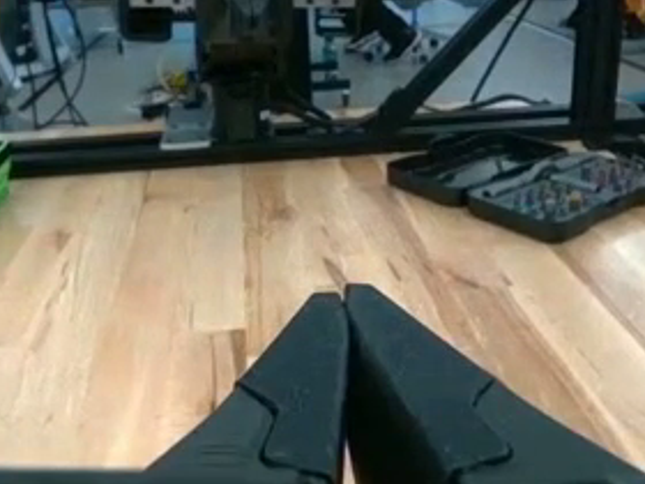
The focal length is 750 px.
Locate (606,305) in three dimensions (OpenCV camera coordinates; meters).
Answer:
(0.178, 0.039, 0.482)

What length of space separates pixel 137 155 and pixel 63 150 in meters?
0.10

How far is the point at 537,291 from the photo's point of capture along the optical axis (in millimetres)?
500

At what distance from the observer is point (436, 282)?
51.9cm

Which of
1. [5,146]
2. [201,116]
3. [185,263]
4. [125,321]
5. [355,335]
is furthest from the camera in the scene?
[201,116]

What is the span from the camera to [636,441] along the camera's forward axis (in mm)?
368

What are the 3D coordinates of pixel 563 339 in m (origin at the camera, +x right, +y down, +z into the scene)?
(0.139, 0.056, 0.448)

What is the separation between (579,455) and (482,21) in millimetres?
726

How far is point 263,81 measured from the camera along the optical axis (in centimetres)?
74.5

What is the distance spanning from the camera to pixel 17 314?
1.651 ft

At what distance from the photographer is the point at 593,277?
51.4 centimetres

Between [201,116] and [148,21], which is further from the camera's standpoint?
[201,116]

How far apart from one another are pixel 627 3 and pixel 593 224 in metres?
0.31

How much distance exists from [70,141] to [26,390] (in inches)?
17.87

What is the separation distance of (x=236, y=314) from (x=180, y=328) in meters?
0.04

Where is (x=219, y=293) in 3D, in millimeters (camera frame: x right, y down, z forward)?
(-72, 35, 519)

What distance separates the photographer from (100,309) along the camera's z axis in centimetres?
50.5

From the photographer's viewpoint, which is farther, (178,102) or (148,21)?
(178,102)

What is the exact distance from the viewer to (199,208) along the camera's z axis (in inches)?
25.99

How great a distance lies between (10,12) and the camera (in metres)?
1.13

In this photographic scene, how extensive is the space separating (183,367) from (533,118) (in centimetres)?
54.5

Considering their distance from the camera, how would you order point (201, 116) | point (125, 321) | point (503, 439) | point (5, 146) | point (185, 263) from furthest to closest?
point (201, 116)
point (5, 146)
point (185, 263)
point (125, 321)
point (503, 439)

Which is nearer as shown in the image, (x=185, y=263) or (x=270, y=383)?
(x=270, y=383)
